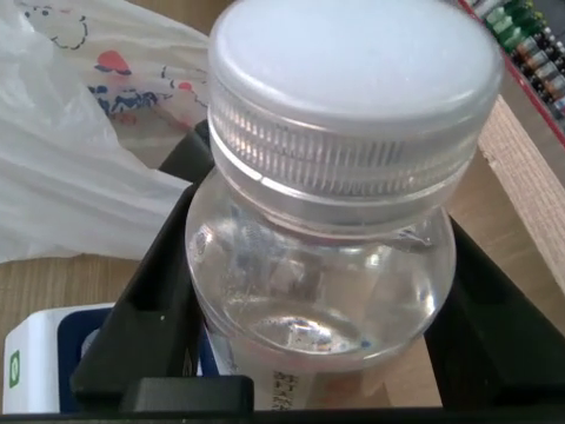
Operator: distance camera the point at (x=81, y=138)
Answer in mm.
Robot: 180 millimetres.
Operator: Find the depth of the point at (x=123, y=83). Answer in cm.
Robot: 35.3 centimetres.
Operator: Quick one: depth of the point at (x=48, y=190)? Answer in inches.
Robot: 8.7 inches.
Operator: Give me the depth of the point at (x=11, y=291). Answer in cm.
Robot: 24.3 centimetres.
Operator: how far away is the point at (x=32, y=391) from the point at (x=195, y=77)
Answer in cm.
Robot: 29.4 centimetres.
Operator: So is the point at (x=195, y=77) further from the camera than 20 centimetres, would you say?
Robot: Yep.
